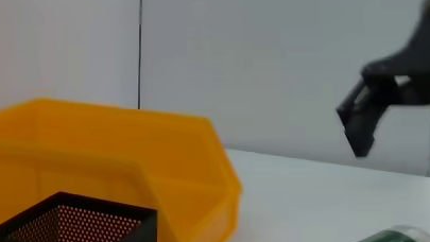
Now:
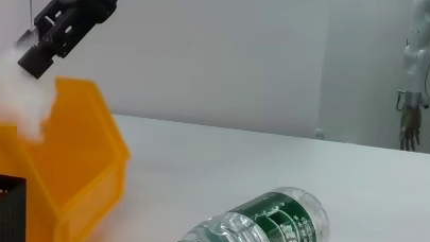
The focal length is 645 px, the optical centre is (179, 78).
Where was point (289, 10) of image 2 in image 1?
[397, 45]
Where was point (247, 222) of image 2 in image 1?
out of view
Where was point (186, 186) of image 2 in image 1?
[296, 221]
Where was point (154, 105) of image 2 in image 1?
[259, 139]
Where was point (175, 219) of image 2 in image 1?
out of view
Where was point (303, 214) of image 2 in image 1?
out of view
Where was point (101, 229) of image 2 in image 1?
out of view
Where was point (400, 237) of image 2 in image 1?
out of view
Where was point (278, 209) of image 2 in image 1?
out of view
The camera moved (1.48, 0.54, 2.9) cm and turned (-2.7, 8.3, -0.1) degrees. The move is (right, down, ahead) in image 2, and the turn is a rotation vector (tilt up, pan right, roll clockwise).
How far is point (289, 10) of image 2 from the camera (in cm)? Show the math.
Match in image 1: (397, 45)
Lens distortion: small
Without the rotation = (397, 45) rotated by (2.7, -8.3, 0.1) degrees = (298, 16)
Shift in x = 298 - 289 = 9 px, too small to triangulate
Depth by eye ≈ 81.7 cm
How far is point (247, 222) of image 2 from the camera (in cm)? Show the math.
Match in image 1: out of view, so can't triangulate
Depth by eye ≈ 43.7 cm
